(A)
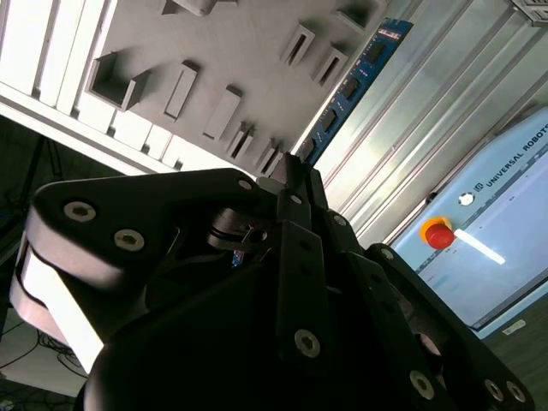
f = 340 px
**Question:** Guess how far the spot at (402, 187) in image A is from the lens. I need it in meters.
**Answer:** The spot at (402, 187) in image A sits 0.404 m from the camera.

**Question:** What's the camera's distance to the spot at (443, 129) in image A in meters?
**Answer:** The distance between the lens and the spot at (443, 129) in image A is 0.366 m.

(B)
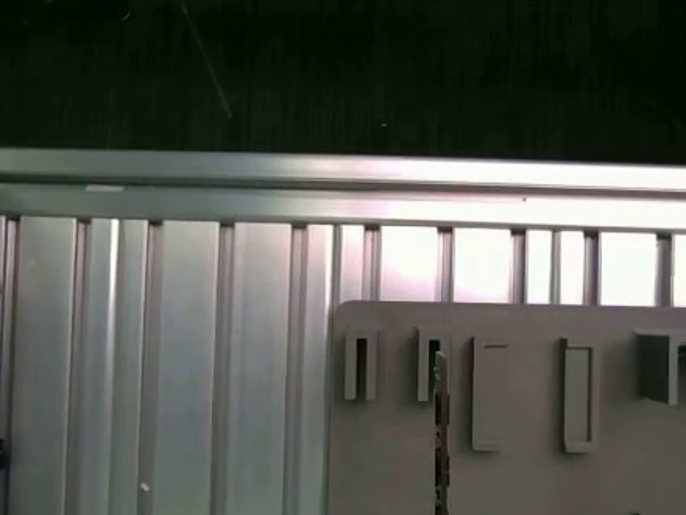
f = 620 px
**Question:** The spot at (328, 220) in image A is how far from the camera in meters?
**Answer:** The camera sees the spot at (328, 220) in image A at a depth of 0.132 m.

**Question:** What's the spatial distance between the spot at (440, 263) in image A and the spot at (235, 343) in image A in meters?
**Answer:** The spot at (440, 263) in image A and the spot at (235, 343) in image A sit about 0.422 m from each other.

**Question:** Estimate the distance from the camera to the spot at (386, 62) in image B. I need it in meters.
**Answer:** Seen from the camera, the spot at (386, 62) in image B lies at a depth of 1.123 m.

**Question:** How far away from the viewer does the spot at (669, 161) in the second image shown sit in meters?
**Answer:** The camera is separated from the spot at (669, 161) in the second image shown by 1.052 m.

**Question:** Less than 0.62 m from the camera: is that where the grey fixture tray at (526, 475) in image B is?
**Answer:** Yes.

